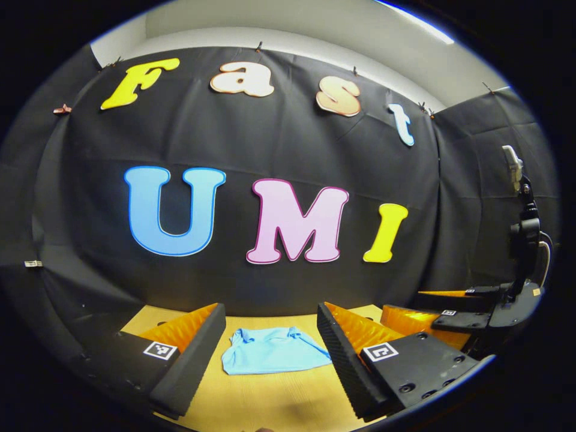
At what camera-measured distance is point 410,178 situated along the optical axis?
0.738 metres

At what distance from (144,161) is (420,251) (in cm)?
122.6

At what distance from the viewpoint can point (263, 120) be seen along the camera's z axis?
57.5cm

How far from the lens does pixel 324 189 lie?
641 mm

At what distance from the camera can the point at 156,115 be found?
461 mm

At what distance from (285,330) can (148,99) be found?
110.8cm

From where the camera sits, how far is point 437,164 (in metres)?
0.785

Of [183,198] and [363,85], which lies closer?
[183,198]

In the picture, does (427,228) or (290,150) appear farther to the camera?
(427,228)

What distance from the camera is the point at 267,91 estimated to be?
570 millimetres

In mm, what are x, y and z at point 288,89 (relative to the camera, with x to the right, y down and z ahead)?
(9, -545, 587)

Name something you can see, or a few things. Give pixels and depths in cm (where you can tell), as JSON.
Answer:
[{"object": "wooden table", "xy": [263, 399]}, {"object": "light blue shirt", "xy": [274, 351], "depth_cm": 46.4}, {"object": "dark stand", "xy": [522, 240]}]

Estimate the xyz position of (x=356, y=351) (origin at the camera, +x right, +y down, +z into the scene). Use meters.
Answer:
(0.035, 0.075, 0.068)

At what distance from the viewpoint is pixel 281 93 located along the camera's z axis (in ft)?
1.910

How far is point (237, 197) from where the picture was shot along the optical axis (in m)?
0.572

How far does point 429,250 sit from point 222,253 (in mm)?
969

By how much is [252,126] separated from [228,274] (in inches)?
22.09

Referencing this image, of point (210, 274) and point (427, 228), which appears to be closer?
point (210, 274)
